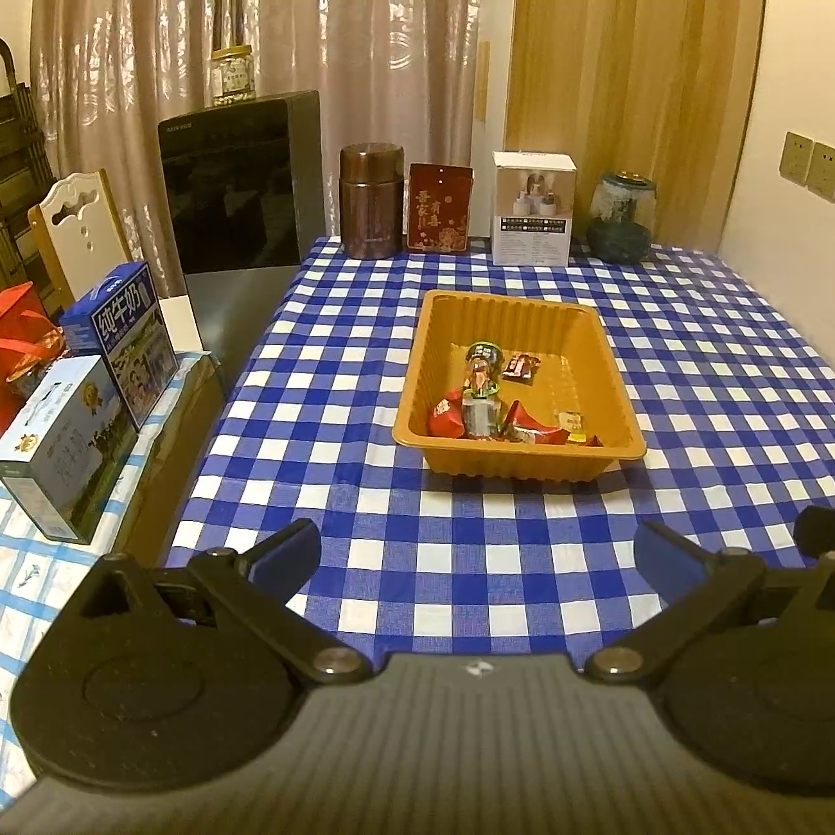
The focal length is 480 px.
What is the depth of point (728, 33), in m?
0.631
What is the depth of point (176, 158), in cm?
78.3
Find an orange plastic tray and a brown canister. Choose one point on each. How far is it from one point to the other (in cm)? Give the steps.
Orange plastic tray: pixel (578, 375), depth ≈ 56.8 cm
Brown canister: pixel (370, 166), depth ≈ 71.3 cm
Offset in the image plane ≈ 46.8 cm
Depth offset = 71.3 − 56.8 = 14.5 cm
Straight-line distance = √(offset in the image plane² + depth offset²) = √(46.8² + 14.5²) = 49.0 cm
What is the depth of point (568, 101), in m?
0.746
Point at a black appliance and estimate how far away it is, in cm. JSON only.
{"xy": [242, 169], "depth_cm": 82.8}
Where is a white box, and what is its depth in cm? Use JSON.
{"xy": [535, 187], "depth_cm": 72.6}
